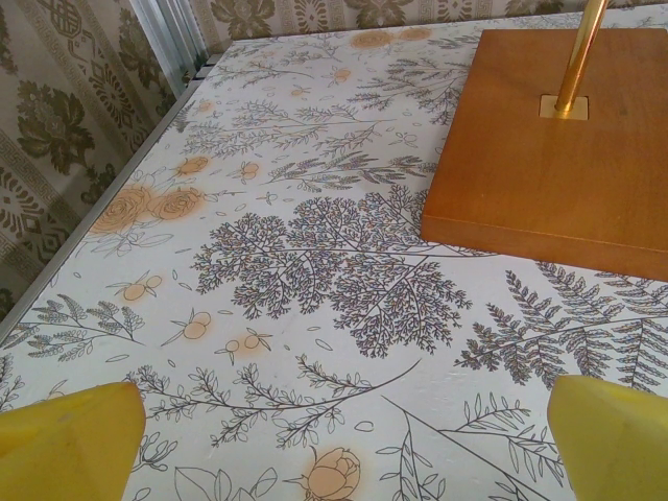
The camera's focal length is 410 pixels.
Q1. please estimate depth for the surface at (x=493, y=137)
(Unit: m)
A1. It's roughly 0.225 metres from the lens.

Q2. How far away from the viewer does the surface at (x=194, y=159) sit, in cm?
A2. 28.9 centimetres, roughly.

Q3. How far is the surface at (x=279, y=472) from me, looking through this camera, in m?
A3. The surface at (x=279, y=472) sits about 0.147 metres away.

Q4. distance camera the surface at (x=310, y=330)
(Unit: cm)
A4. Somewhere near 18.4 centimetres.

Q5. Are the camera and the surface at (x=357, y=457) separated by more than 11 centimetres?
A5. Yes.

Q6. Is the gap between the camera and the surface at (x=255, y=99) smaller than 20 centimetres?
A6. No.

